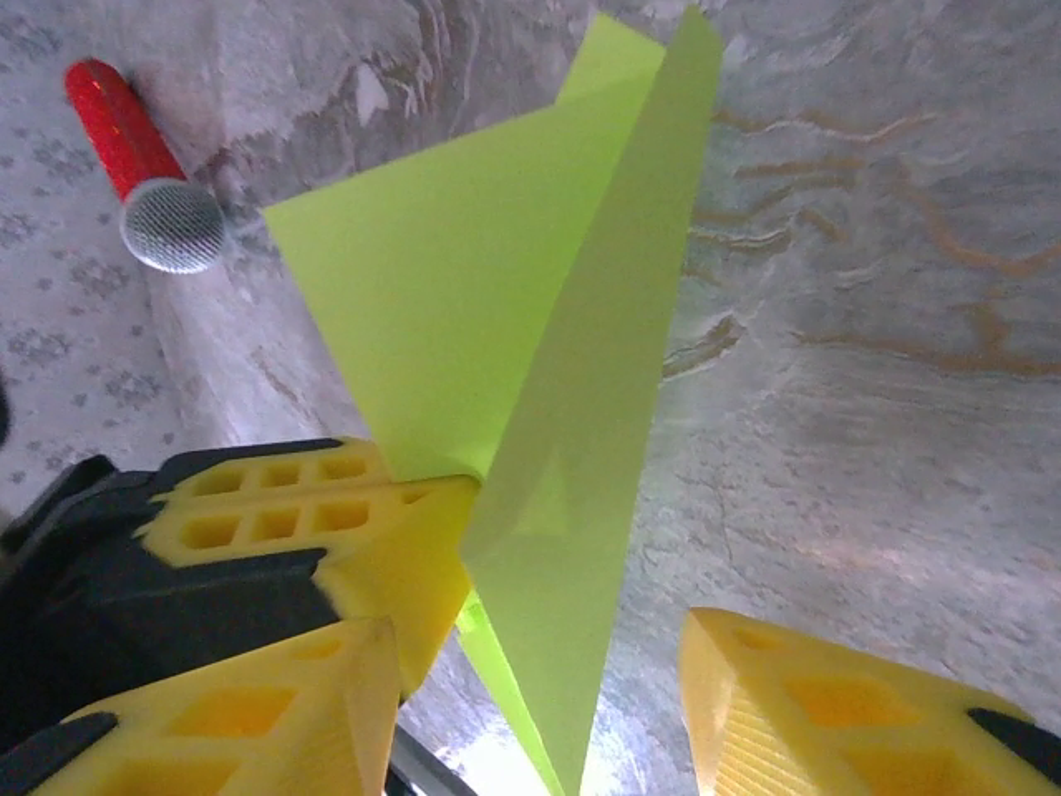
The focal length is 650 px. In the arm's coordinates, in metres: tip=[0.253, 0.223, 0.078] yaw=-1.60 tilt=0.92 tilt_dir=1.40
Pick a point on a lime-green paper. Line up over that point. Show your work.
Lime-green paper: at (488, 277)
Where the gripper would land: (787, 506)
Error right in the image ≈ -0.034 m
Error up in the image ≈ 0.048 m
Image right, in the arm's axes = (cos(yaw), sin(yaw)) = (cos(-1.60), sin(-1.60)) = (-0.029, -1.000)
Image up, in the arm's axes = (-sin(yaw), cos(yaw)) = (1.000, -0.029)
Move = error right × image right + error up × image up = -0.034 × (-0.029, -1.000) + 0.048 × (1.000, -0.029) = (0.049, 0.033) m
Goal = tip + move = (0.253, 0.223) + (0.049, 0.033) = (0.302, 0.256) m
Length of the move = √(0.049² + 0.033²) = 0.059 m
Lined up already (within 0.02 m)? 0.059 ≥ 0.02, so no
